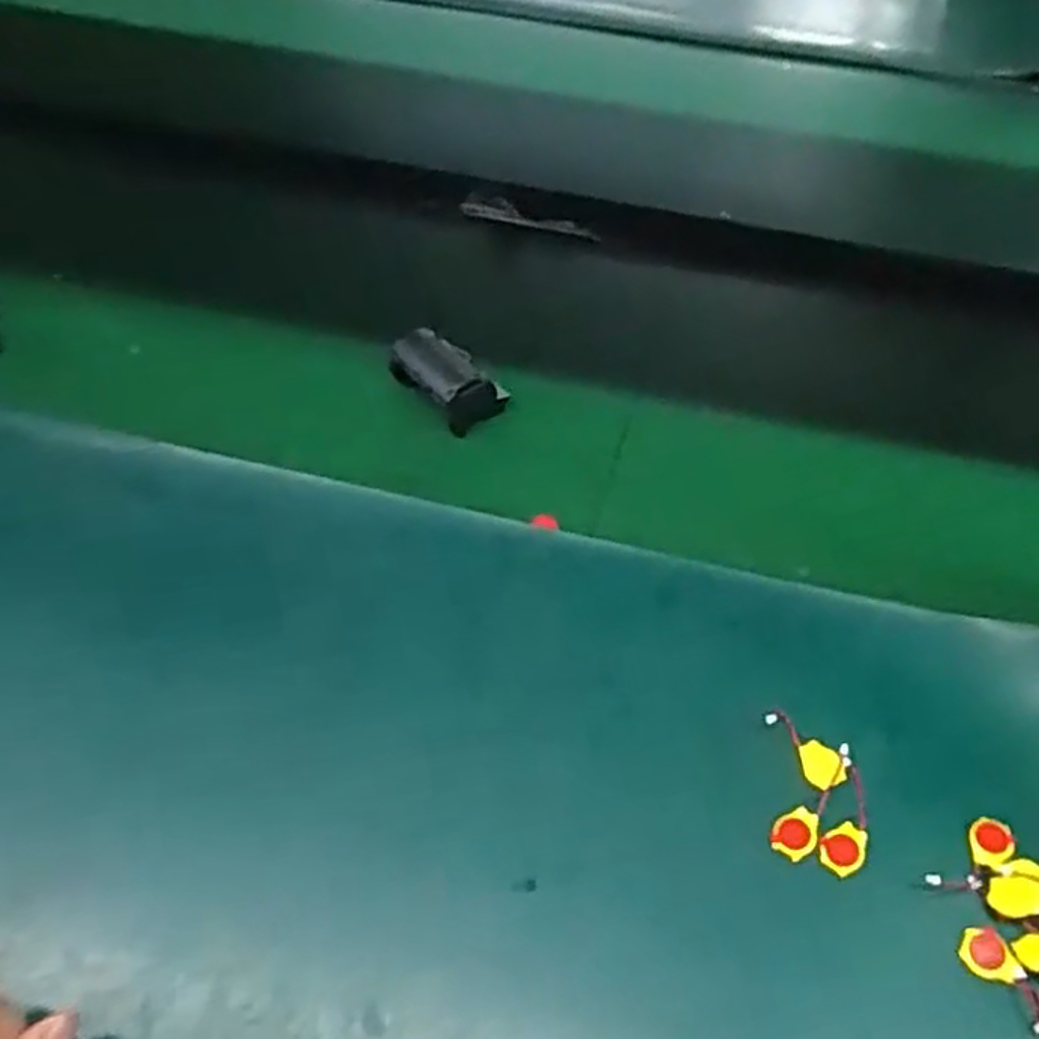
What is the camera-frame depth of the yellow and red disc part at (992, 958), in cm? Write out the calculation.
Opposite edges: (970, 927), (1005, 984)
Actual size across the line of sight ~ 2.9 cm
Size in the image = sqrt((1005 - 970)**2 + (984 - 927)**2) = 67 px
Focal length ~ 970 px
Depth = focal length * actual size / size in the image = 970 * 2.9 / 67 = 42.0 cm
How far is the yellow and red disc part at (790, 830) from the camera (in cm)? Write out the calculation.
Opposite edges: (795, 807), (794, 862)
Actual size across the line of sight ~ 2.6 cm
Size in the image = sqrt((795 - 794)**2 + (862 - 807)**2) = 55 px
Depth = focal length * actual size / size in the image = 970 * 2.6 / 55 = 45.9 cm
